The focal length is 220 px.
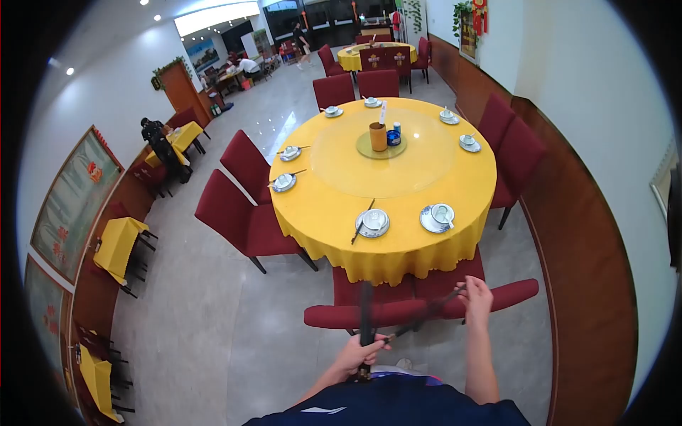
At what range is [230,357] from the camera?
136.2cm

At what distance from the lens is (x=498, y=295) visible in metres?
0.539

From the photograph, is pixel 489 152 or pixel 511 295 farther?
pixel 489 152

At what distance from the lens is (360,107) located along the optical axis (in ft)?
5.726

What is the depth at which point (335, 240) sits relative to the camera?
1015 mm

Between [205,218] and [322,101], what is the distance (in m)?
1.665

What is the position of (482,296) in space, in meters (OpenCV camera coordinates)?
(0.301, 0.182, 0.418)

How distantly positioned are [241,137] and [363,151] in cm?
103.4

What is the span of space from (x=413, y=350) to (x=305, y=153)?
5.292ft

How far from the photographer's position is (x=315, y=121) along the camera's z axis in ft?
5.690

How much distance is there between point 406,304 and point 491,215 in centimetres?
164.9

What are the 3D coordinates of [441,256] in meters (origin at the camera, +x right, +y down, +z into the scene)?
(0.451, 0.198, 1.038)

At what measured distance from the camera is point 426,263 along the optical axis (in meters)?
1.067

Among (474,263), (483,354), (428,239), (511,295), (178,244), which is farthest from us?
(178,244)

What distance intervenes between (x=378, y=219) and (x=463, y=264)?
63.4 centimetres

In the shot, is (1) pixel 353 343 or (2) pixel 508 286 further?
(2) pixel 508 286

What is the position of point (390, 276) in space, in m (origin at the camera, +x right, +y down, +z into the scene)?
(0.199, 0.302, 1.098)

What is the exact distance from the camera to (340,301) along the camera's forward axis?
3.917ft

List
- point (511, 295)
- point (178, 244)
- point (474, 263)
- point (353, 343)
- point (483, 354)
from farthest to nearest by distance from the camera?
1. point (178, 244)
2. point (474, 263)
3. point (511, 295)
4. point (353, 343)
5. point (483, 354)

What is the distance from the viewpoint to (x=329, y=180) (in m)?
1.272

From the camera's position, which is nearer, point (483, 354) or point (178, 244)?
point (483, 354)

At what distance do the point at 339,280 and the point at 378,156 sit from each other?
780 millimetres

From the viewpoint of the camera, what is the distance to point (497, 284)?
1.405m
